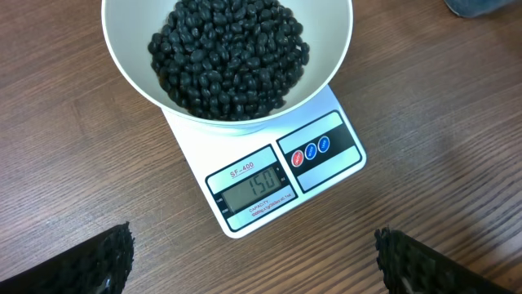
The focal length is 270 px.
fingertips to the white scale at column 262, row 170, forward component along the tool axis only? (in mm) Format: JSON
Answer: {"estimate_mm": 138}
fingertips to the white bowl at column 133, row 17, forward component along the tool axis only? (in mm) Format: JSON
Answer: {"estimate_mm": 153}
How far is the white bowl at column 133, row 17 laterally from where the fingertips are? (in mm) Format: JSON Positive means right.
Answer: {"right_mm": -98}
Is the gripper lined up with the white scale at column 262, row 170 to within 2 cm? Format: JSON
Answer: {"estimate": false}
